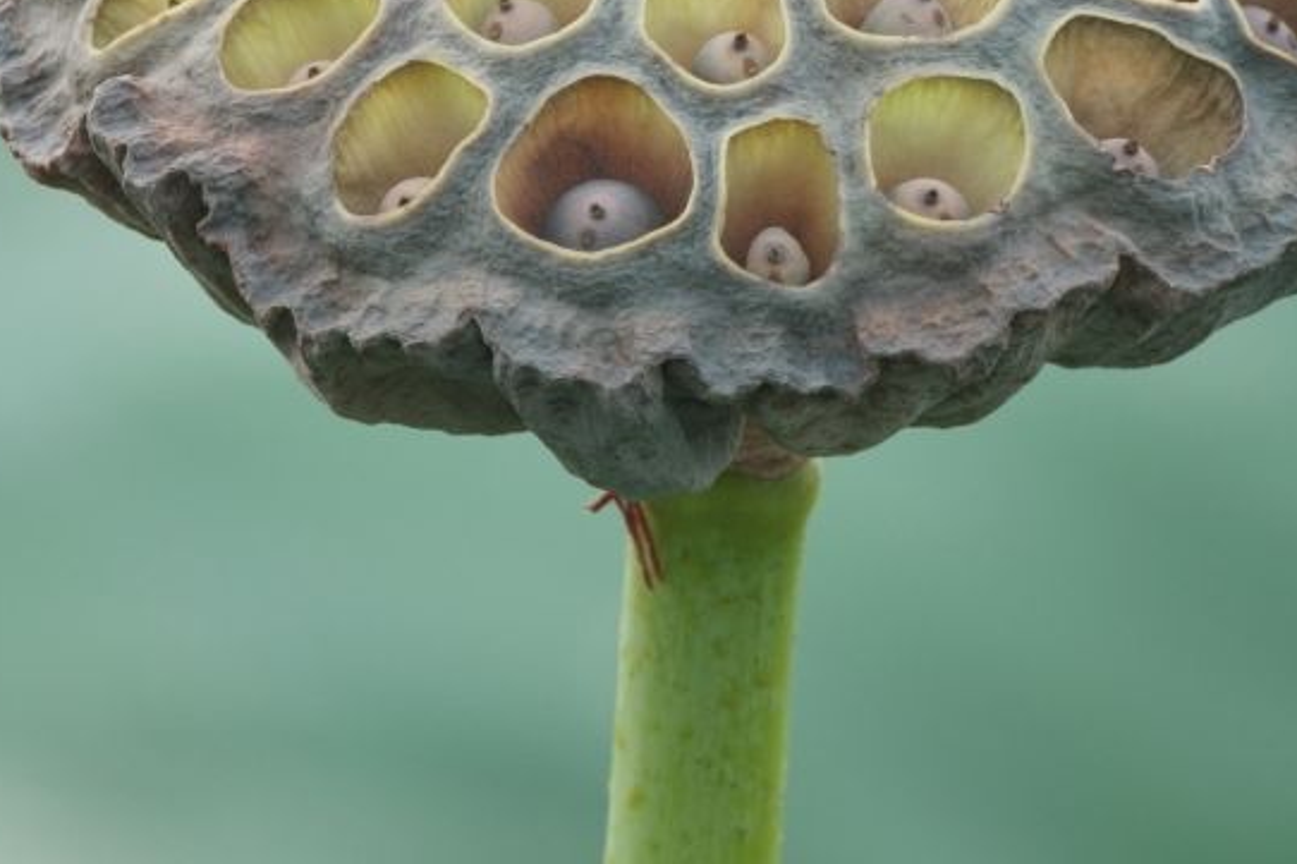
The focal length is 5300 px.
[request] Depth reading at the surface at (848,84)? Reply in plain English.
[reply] Maybe 13.7 in.
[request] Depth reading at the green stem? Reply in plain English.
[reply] Maybe 14.9 in.
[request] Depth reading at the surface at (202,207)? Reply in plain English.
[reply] Maybe 14.0 in.
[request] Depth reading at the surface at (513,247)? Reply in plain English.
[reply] Maybe 13.5 in.
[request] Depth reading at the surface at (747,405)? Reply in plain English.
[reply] Maybe 13.4 in.
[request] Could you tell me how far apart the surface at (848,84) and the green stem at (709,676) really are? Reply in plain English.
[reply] I'd say 2.1 in.
